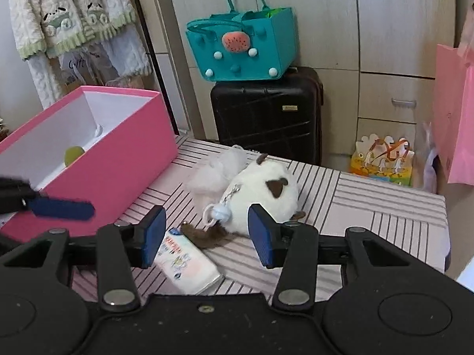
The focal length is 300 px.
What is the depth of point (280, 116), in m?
0.921
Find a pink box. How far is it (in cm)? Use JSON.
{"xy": [123, 130], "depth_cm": 35.9}
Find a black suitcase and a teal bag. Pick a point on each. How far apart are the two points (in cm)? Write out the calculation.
Black suitcase: pixel (267, 116), depth: about 93.9 cm
Teal bag: pixel (233, 45), depth: about 85.7 cm
Offset across the image: about 23.8 cm
Depth offset = 93.9 - 85.7 = 8.2 cm
Distance = sqrt(offset across the image^2 + depth offset^2) = sqrt(23.8^2 + 8.2^2) = 25.2 cm
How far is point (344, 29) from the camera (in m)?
0.861
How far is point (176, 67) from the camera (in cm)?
145.0
